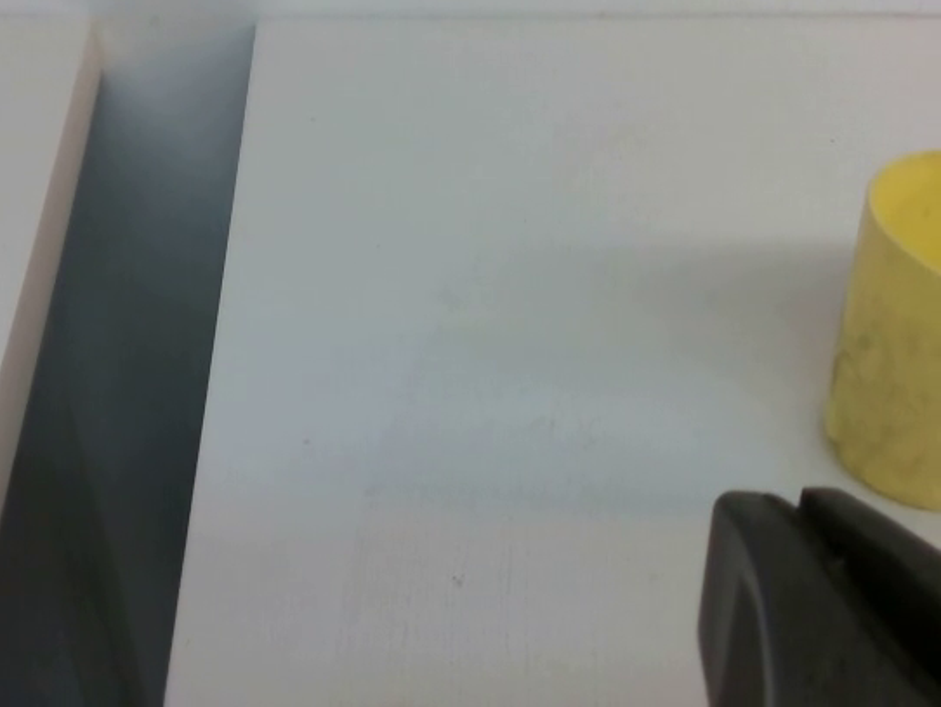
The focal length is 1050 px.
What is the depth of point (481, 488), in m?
0.318
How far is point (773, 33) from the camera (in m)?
0.556
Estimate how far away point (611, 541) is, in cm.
30.3
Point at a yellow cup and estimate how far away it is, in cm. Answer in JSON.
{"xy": [888, 327], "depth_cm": 27.8}
